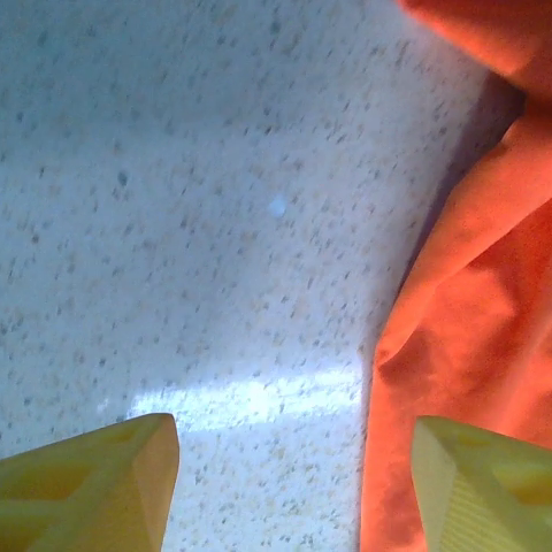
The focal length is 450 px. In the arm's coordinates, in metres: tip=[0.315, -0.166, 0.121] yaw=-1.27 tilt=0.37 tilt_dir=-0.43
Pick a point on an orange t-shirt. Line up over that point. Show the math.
Orange t-shirt: at (518, 299)
Going straight down, the gripper lands at: (232, 306)
Gap right in the picture ≈ 0.134 m
Gap up in the picture ≈ -0.002 m
Picture right, in the arm's axes = (cos(yaw), sin(yaw)) = (cos(-1.27), sin(-1.27)) = (0.296, -0.955)
Picture up, in the arm's axes = (-sin(yaw), cos(yaw)) = (0.955, 0.296)
Move = gap right * picture right + gap up * picture up = 0.134 * (0.296, -0.955) + (-0.002) * (0.955, 0.296) = (0.038, -0.129) m
New position = tip + move = (0.315, -0.166) + (0.038, -0.129) = (0.353, -0.295) m
Length of the move = sqrt(0.038^2 + (-0.129)^2) = 0.134 m
Lined up before the move (within 0.02 m)? 0.134 >= 0.02, so no
